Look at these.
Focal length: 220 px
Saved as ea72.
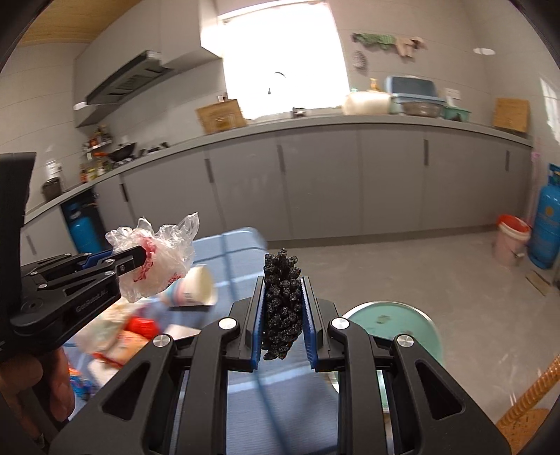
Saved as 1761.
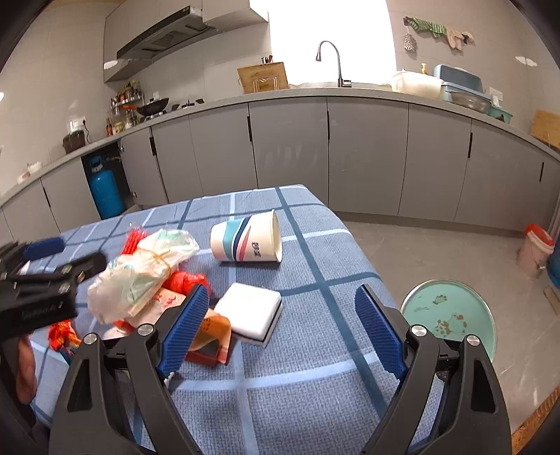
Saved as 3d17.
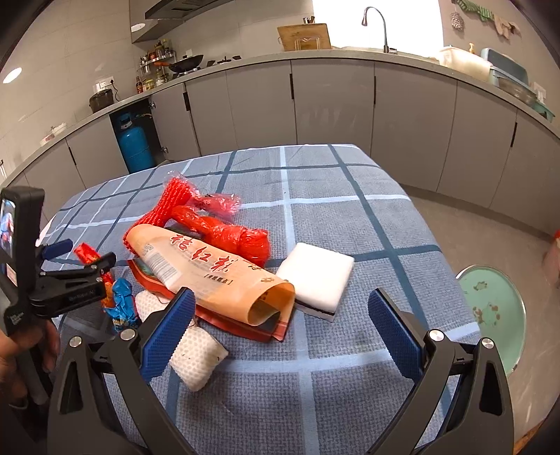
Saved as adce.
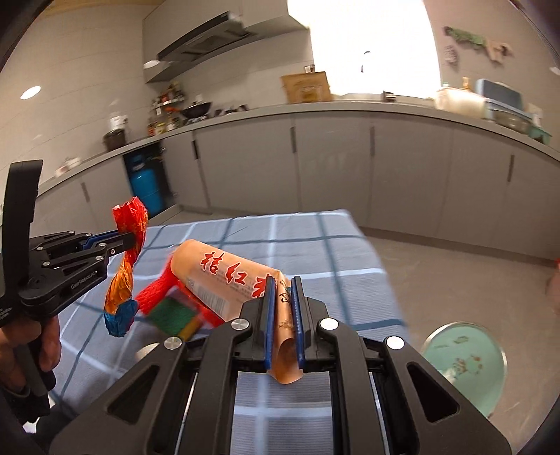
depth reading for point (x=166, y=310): 26cm
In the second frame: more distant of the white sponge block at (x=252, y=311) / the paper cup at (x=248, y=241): the paper cup
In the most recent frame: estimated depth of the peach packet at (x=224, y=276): 15cm
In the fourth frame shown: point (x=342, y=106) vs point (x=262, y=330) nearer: point (x=262, y=330)
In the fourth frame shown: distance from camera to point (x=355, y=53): 111cm
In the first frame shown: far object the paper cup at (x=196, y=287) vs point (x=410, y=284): point (x=410, y=284)
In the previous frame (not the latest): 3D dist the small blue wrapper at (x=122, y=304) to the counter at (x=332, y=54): 117cm
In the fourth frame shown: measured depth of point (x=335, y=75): 127cm
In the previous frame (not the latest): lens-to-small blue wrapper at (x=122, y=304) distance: 15cm
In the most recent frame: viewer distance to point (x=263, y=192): 141cm
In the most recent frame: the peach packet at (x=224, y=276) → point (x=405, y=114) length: 108cm
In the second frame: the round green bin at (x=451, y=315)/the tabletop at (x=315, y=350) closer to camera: the tabletop
